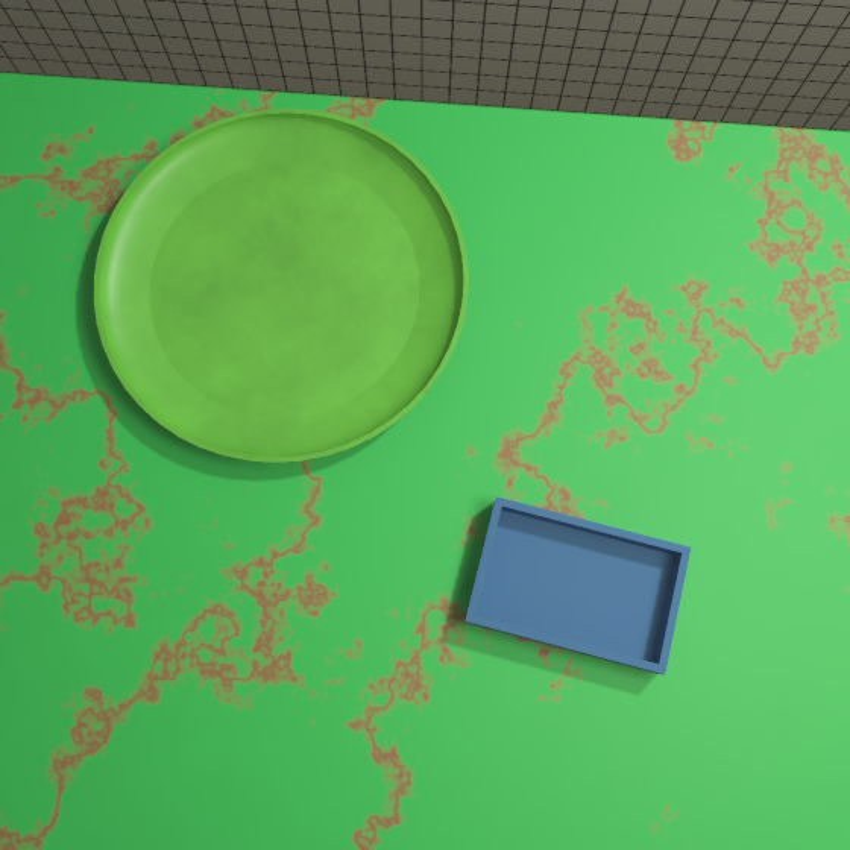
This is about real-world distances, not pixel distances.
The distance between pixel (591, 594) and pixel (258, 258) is 311 millimetres.
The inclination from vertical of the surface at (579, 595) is 90°.
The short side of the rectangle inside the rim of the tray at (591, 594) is 69 millimetres.
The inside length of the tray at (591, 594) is 114 millimetres.
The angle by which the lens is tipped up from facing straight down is 13°.
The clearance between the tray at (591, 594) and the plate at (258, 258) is 78 millimetres.
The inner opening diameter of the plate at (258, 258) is 239 millimetres.
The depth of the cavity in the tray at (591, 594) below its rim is 16 millimetres.
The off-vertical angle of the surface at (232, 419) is 76°.
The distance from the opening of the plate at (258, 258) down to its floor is 16 millimetres.
